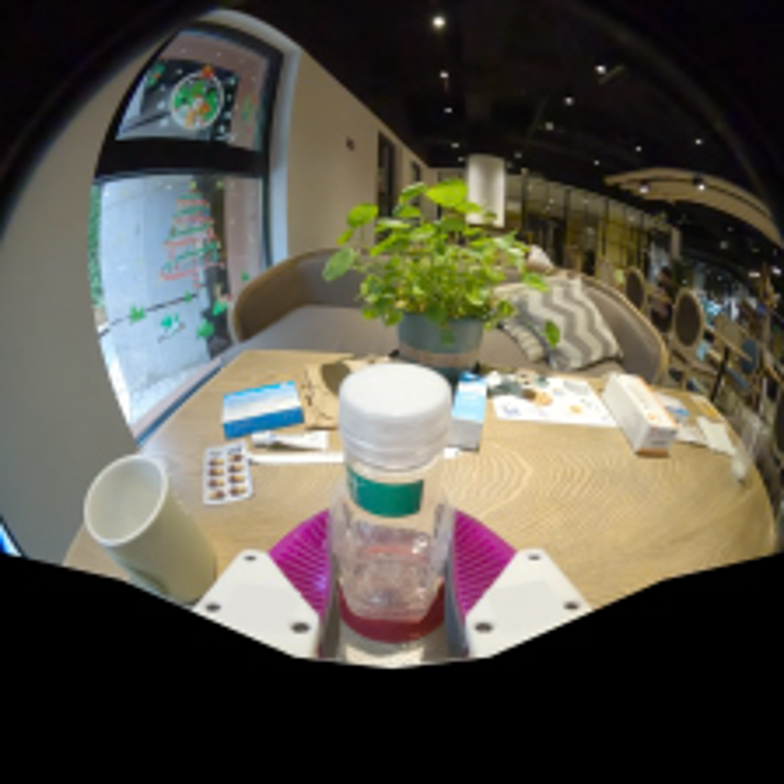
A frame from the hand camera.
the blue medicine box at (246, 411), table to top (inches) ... 1.3
